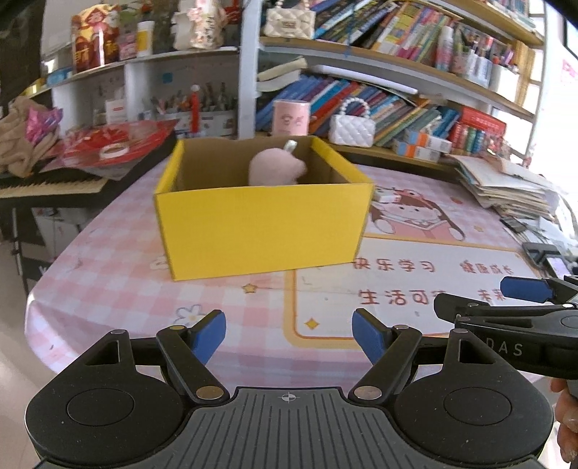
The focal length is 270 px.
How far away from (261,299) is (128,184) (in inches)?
16.76

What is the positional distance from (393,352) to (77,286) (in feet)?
1.213

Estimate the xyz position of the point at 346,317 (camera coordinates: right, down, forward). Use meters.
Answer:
(0.062, 0.075, 0.286)

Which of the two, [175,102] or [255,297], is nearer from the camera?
[255,297]

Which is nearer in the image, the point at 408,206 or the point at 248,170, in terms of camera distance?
the point at 248,170

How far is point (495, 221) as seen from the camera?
21.32 inches

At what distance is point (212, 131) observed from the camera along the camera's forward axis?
803 millimetres

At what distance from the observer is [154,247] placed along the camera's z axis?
1.157ft

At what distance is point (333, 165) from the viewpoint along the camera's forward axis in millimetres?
384

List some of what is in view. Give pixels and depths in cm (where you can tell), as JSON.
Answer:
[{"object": "keyboard", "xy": [47, 186]}, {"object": "yellow cardboard box", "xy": [260, 231], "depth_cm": 29.1}, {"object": "pink plush toy", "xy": [276, 168], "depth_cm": 38.7}]

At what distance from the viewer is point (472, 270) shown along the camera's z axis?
372 millimetres

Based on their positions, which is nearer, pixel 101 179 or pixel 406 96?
pixel 101 179

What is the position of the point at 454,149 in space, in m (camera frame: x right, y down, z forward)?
(0.561, -0.339, 0.750)

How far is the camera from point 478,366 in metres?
0.061

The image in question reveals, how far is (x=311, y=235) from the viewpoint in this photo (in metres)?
0.313

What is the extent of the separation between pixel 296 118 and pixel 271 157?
0.223m

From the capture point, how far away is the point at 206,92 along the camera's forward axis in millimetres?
779

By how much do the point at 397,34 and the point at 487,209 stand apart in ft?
1.836
